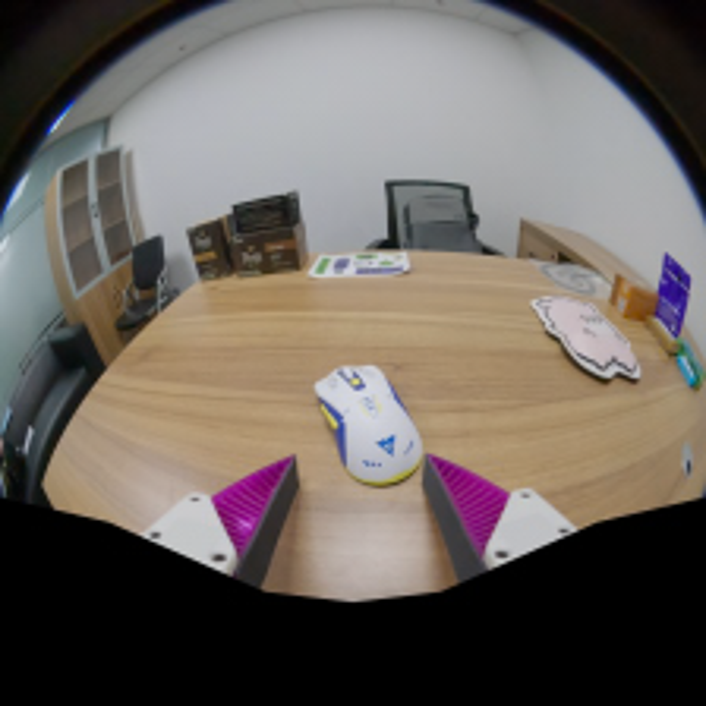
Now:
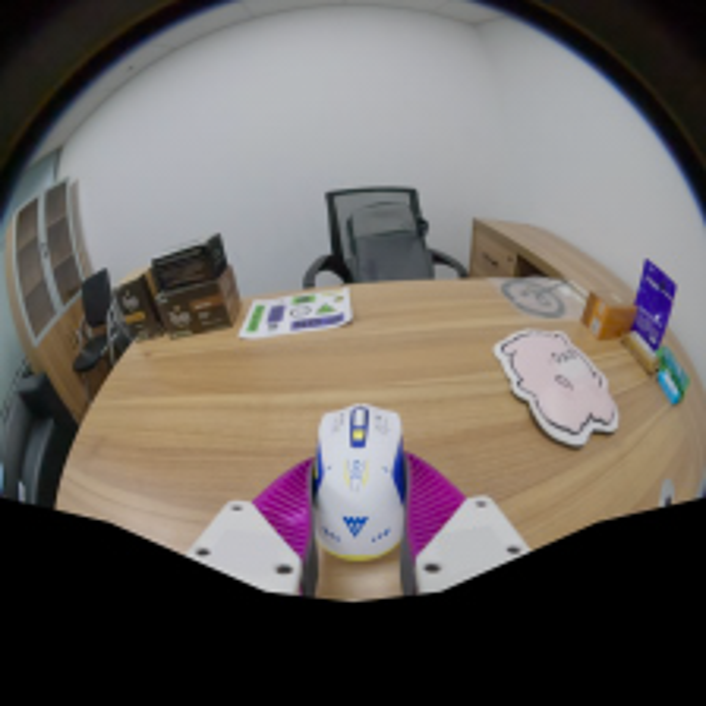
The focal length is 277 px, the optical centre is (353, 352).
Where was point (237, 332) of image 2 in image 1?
[306, 273]
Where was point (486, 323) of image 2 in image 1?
[526, 286]
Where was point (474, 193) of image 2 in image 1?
[522, 198]
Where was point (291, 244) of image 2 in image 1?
[348, 229]
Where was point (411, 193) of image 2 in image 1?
[464, 189]
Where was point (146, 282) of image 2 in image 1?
[222, 226]
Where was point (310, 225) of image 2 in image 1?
[367, 213]
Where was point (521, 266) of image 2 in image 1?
[561, 260]
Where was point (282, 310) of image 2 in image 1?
[346, 261]
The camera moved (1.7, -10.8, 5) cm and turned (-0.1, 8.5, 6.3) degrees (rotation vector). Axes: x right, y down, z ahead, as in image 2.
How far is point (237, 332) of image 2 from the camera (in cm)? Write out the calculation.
In image 1: (306, 273)
Lens distortion: too large to triangulate
Estimated depth ≈ 46.8 cm
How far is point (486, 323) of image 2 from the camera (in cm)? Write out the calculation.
In image 1: (526, 286)
Lens distortion: too large to triangulate
Estimated depth ≈ 43.7 cm
